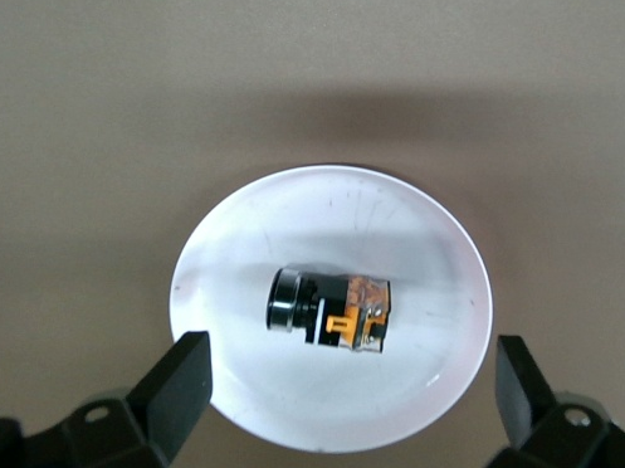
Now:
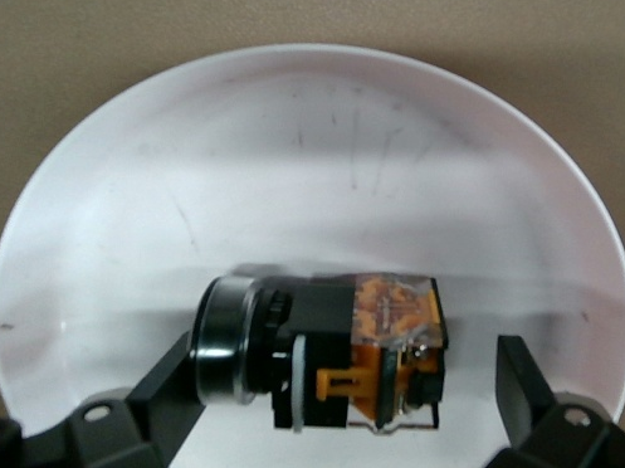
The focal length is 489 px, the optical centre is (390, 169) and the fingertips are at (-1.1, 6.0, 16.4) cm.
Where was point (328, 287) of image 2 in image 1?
[335, 279]
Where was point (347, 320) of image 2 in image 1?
[344, 294]
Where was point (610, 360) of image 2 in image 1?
[482, 324]
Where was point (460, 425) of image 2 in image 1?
[394, 351]
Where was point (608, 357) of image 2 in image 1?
[481, 323]
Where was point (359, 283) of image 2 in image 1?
[350, 279]
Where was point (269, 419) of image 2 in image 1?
[303, 338]
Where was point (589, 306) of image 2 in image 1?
[474, 297]
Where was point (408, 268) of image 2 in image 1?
[377, 272]
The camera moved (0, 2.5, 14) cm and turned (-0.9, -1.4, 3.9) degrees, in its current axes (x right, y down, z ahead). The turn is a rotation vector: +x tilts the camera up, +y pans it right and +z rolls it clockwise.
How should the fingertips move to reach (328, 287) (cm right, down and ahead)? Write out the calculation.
In image 1: (335, 279)
Lens distortion: small, but the parallax is too slight for a reliable depth
Depth by eye ≈ 14.4 cm
Right of the camera = (x − centre x) × depth ÷ focal length = (328 − 390) × 14.4 ÷ 489 = -1.8 cm
Down from the camera = (y − centre y) × depth ÷ focal length = (287 − 169) × 14.4 ÷ 489 = 3.5 cm
Offset = (right, down, depth) − fingertips = (-1.8, 3.5, 14.4) − (-1.1, 6.0, 16.4) = (-0.7, -2.5, -2.0) cm
Would closing now pinch that exact spot? no
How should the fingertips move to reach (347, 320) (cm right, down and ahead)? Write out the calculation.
In image 1: (344, 294)
Lens distortion: small, but the parallax is too slight for a reliable depth
Depth by eye ≈ 13.0 cm
Right of the camera = (x − centre x) × depth ÷ focal length = (347 − 390) × 13.0 ÷ 489 = -1.1 cm
Down from the camera = (y − centre y) × depth ÷ focal length = (320 − 169) × 13.0 ÷ 489 = 4.0 cm
Offset = (right, down, depth) − fingertips = (-1.1, 4.0, 13.0) − (-1.1, 6.0, 16.4) = (0.0, -2.0, -3.4) cm
Would closing now pinch that exact spot? no
